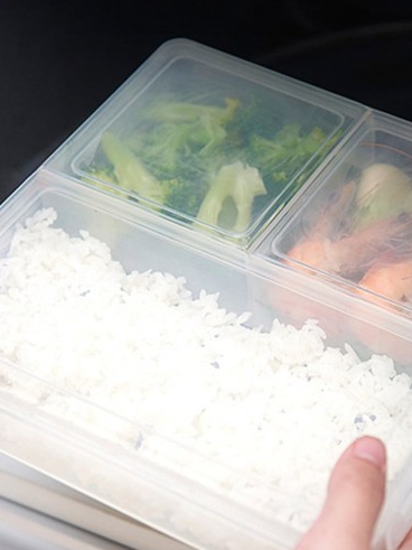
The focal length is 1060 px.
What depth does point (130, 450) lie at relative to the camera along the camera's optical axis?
1.62 feet

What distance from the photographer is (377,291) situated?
567 millimetres

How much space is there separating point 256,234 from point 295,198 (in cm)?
4

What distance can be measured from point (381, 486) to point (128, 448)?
0.12 meters

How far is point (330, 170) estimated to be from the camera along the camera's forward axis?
0.63 m

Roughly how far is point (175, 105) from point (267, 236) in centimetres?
13

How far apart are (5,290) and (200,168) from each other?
0.47 feet

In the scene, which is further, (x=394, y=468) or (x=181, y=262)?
(x=181, y=262)

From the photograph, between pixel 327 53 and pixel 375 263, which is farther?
pixel 327 53

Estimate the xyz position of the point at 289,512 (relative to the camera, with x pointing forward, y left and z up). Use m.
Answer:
(0.48, -0.04, -0.11)

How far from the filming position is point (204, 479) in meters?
0.49

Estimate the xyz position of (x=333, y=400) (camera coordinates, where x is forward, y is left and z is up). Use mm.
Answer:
(531, -64, -63)

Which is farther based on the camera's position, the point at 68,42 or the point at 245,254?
the point at 68,42

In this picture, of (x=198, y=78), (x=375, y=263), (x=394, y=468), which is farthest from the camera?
(x=198, y=78)

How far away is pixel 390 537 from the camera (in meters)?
0.47

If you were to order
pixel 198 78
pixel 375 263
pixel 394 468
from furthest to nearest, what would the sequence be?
pixel 198 78
pixel 375 263
pixel 394 468

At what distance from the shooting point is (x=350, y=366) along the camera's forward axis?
547mm

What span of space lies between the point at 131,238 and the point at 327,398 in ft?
0.50

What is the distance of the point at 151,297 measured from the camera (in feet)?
1.90

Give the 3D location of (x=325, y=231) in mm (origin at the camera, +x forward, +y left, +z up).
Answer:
(602, -68, 25)

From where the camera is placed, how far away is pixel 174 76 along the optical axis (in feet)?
2.29

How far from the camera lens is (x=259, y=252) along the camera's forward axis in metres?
0.58

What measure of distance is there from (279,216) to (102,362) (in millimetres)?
137
